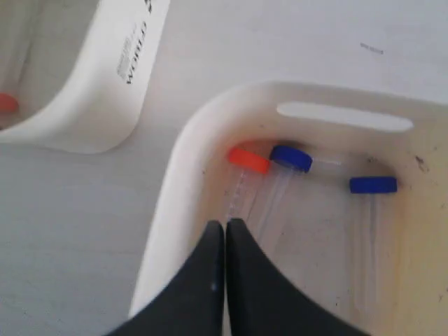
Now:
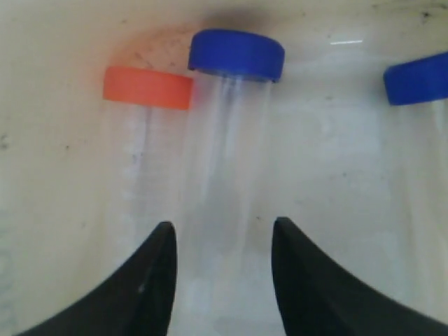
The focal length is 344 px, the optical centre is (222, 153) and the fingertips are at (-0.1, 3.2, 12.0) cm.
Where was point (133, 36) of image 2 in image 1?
[246, 138]
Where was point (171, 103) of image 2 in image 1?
[259, 170]
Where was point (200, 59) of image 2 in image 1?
[279, 156]
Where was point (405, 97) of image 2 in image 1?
[356, 190]
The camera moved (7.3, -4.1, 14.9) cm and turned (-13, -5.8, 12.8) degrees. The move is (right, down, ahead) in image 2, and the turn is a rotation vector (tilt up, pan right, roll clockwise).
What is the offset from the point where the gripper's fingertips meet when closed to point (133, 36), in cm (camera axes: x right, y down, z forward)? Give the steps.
Same point in image 1: (246, 138)
Lens distortion: small
Without the rotation = (246, 138) rotated by (13, 5.8, -12.8) degrees = (270, 48)
Shift in x = 270 - 133 = 137 px
Pixels from centre = 270 - 222 = 48 px
Depth = (focal length * move right - pixels from centre * move ahead) / shift = (344 * 7.3 - 48 * 14.9) / 137 = (2511.2 - 715.2) / 137 = 1796 / 137 = 13.1 cm
Right of the camera = (x - centre x) * depth / focal length = (133 - 222) * 13.1 / 344 = -3.4 cm
Down from the camera = (y - centre y) * depth / focal length = (36 - 153) * 13.1 / 344 = -4.5 cm
Offset = (right, down, depth) - fingertips = (-3.4, -4.5, 13.1) - (-0.1, 3.2, 12.0) = (-3.3, -7.7, 1.1) cm
Would the fingertips close on that exact spot? no
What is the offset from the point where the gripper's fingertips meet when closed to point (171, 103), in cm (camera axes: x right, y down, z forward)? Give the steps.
Same point in image 1: (259, 170)
Lens distortion: small
Without the rotation = (259, 170) rotated by (13, 5.8, -12.8) degrees = (290, 78)
Shift in x = 290 - 171 = 119 px
Pixels from centre = 290 - 222 = 68 px
Depth = (focal length * move right - pixels from centre * move ahead) / shift = (344 * 7.3 - 68 * 14.9) / 119 = (2511.2 - 1013.2) / 119 = 1498 / 119 = 12.6 cm
Right of the camera = (x - centre x) * depth / focal length = (171 - 222) * 12.6 / 344 = -1.9 cm
Down from the camera = (y - centre y) * depth / focal length = (103 - 153) * 12.6 / 344 = -1.8 cm
Offset = (right, down, depth) - fingertips = (-1.9, -1.8, 12.6) - (-0.1, 3.2, 12.0) = (-1.8, -5.0, 0.6) cm
Would the fingertips close on that exact spot? no
